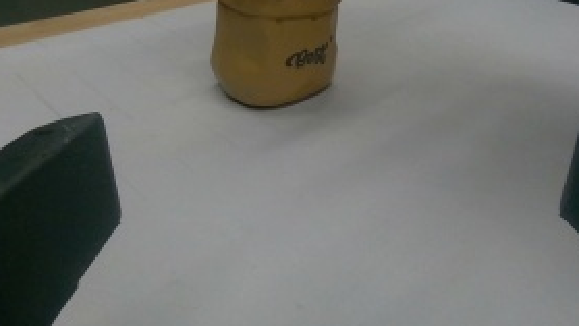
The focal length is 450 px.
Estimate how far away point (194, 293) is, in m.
0.175
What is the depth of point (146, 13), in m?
0.451
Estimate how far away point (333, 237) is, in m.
0.205
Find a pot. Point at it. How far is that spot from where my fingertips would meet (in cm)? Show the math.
Where the fingertips would meet: at (338, 139), depth ≈ 10.8 cm
Pot: at (274, 34), depth ≈ 26.1 cm
Forward = object depth - fingertip depth = 26.1 - 10.8 = 15.3 cm
Right of the fingertips ≈ -3.0 cm
Down from the fingertips ≈ -6.7 cm
Straight-line distance = sqrt(forward^2 + right^2 + down^2) = sqrt(15.3^2 + (-3.0)^2 + (-6.7)^2) = 17.0 cm
